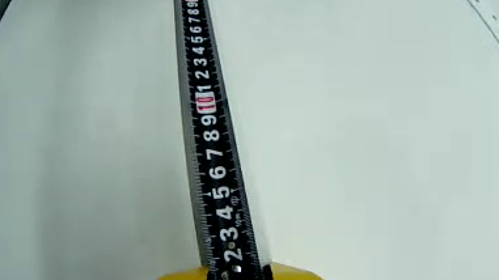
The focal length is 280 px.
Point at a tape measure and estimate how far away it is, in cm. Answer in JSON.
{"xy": [215, 177], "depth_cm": 13.4}
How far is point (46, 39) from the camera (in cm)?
19.6
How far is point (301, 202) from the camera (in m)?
0.14
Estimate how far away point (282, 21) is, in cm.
19.5
